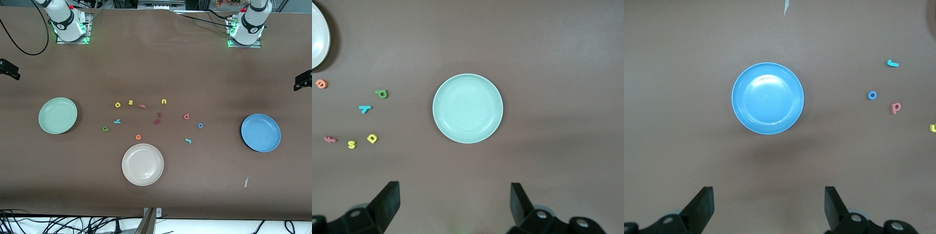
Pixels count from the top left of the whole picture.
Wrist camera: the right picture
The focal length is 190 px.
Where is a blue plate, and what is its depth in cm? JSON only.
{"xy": [768, 98], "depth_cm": 53.5}
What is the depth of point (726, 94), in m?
0.53
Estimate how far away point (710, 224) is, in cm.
60.9
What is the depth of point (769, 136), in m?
0.56
